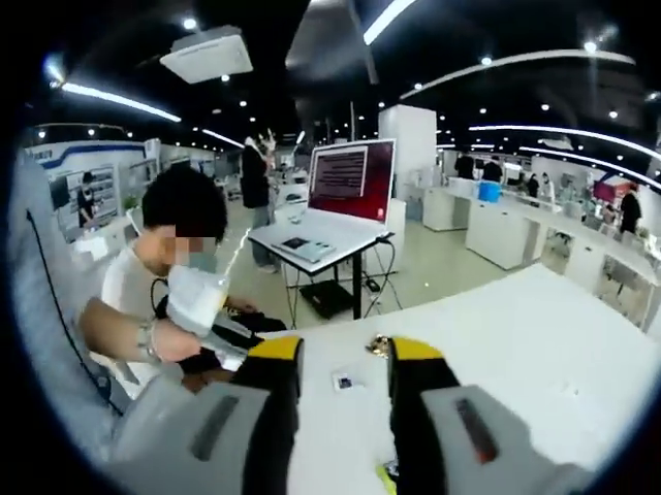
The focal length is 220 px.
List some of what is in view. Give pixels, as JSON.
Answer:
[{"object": "seated person", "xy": [165, 278]}]

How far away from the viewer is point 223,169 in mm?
4792

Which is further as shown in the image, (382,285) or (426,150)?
(426,150)

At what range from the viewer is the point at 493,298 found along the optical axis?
0.536 meters

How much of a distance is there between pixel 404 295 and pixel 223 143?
5.473 m

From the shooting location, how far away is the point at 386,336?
1.469 feet

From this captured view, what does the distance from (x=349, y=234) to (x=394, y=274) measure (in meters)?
1.805

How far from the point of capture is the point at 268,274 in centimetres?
223.5

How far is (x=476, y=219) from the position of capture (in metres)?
2.548

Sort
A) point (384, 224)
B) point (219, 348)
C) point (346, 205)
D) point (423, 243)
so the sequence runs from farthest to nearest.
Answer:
point (423, 243), point (346, 205), point (384, 224), point (219, 348)

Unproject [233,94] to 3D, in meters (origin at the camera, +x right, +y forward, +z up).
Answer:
(-2.086, 3.034, 2.843)

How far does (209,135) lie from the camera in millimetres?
4389

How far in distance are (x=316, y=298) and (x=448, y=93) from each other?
4.437 meters

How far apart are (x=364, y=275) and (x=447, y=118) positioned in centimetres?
494.1

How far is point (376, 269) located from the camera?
219.2cm

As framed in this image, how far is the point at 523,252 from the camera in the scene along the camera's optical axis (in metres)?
2.069

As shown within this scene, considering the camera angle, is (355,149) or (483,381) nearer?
(483,381)

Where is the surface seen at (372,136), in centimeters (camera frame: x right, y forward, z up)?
(79.3, 527.9, 283.8)
